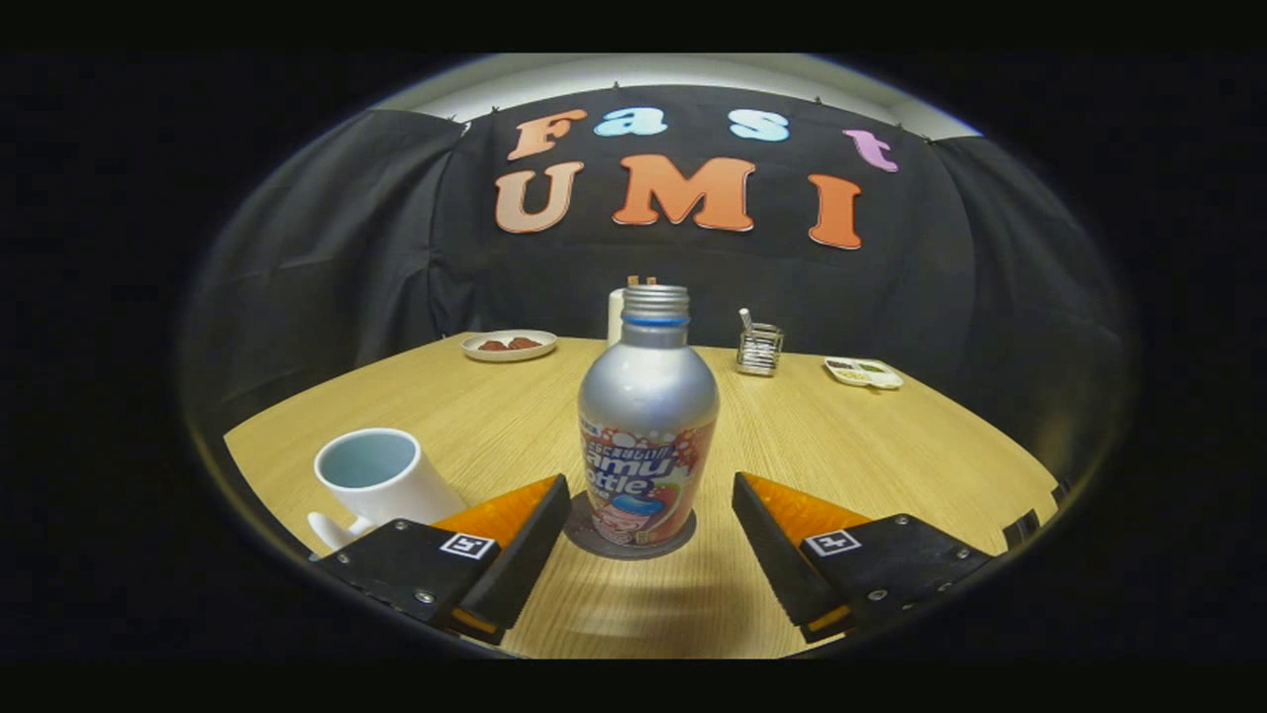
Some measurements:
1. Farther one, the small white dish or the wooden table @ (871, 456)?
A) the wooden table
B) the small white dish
B
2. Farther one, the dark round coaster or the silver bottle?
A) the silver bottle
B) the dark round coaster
B
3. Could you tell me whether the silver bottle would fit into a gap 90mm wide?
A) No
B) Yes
B
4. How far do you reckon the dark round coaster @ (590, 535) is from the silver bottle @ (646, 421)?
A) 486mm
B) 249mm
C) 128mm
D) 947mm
C
